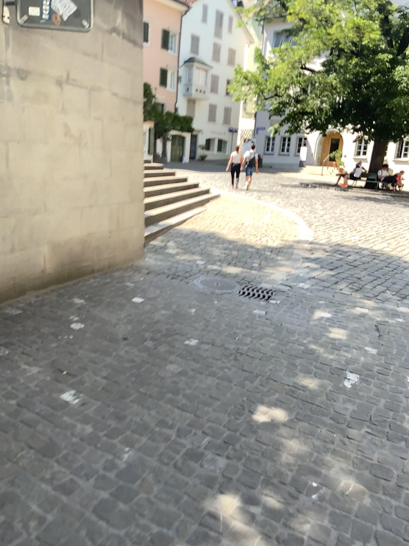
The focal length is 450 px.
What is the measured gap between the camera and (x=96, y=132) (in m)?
4.68

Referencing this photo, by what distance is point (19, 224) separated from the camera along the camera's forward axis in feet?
12.5

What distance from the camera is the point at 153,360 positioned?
303 cm

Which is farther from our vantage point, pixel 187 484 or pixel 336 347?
pixel 336 347

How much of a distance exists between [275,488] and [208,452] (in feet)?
1.17

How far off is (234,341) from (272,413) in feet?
3.29

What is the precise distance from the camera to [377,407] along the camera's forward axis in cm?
273

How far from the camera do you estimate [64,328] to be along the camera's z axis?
338cm

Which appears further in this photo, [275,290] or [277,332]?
[275,290]

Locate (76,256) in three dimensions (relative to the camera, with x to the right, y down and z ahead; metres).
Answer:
(-1.30, -0.16, 4.57)

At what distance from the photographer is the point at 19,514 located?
5.60 feet

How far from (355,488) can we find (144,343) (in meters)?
1.73

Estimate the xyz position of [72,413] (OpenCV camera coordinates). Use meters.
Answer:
(-0.69, 0.74, 2.35)

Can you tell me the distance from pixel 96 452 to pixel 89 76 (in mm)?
3682

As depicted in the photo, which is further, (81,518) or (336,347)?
(336,347)

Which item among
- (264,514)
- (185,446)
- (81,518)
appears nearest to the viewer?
(81,518)

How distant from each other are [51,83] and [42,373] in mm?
2593

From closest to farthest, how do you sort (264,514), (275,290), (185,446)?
(264,514) → (185,446) → (275,290)

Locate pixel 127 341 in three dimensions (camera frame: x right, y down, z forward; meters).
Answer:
(-0.56, 0.51, 3.28)

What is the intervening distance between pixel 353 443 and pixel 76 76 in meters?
3.87

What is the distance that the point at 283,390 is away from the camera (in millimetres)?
2830

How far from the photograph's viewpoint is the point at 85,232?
466cm

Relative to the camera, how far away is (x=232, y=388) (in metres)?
2.79
